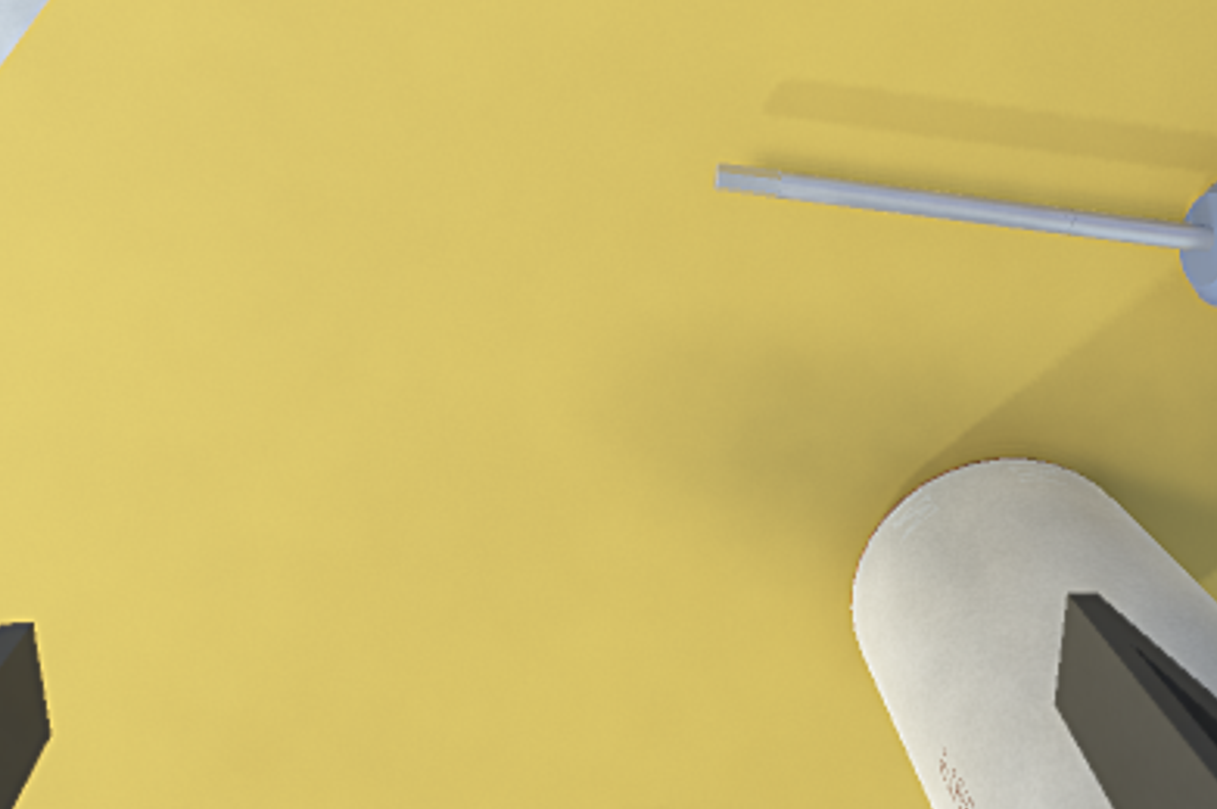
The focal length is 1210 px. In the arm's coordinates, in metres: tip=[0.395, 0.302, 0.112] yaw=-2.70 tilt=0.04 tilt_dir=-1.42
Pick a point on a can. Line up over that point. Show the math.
Can: at (1025, 785)
Spot straight below the gripper: (544, 325)
Gap right in the image ~ 0.059 m
Gap up in the image ~ -0.038 m
Image right, in the arm's axes = (cos(yaw), sin(yaw)) = (cos(-2.70), sin(-2.70)) = (-0.904, -0.427)
Image up, in the arm's axes = (-sin(yaw), cos(yaw)) = (0.427, -0.904)
Move = gap right * image right + gap up * image up = 0.059 * (-0.904, -0.427) + (-0.038) * (0.427, -0.904) = (-0.070, 0.009) m
New position = tip + move = (0.395, 0.302) + (-0.070, 0.009) = (0.325, 0.311) m
Length of the move = sqrt((-0.070)**2 + 0.009**2) = 0.071 m
Lined up already (within 0.02 m)? 0.071 >= 0.02, so no
